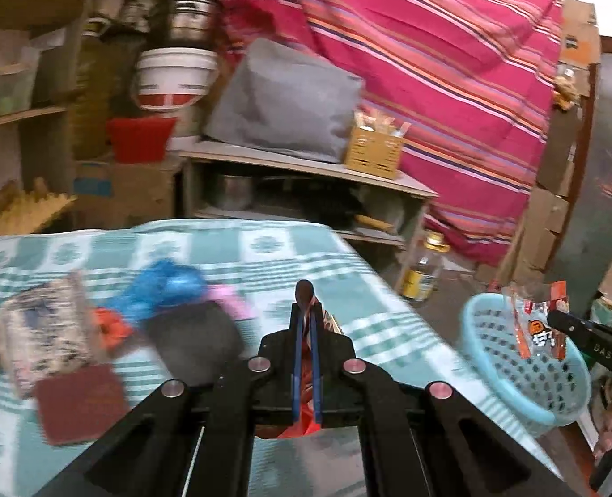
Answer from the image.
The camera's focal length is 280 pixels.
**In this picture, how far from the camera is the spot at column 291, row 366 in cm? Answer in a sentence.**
The range from the camera to the spot at column 291, row 366 is 8cm.

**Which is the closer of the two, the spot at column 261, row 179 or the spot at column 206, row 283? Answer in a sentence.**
Looking at the spot at column 261, row 179 and the spot at column 206, row 283, the camera sits closer to the spot at column 206, row 283.

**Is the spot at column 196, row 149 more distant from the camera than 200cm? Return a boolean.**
False

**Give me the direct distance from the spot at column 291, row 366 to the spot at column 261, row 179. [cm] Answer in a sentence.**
The actual distance between the spot at column 291, row 366 and the spot at column 261, row 179 is close to 87cm.

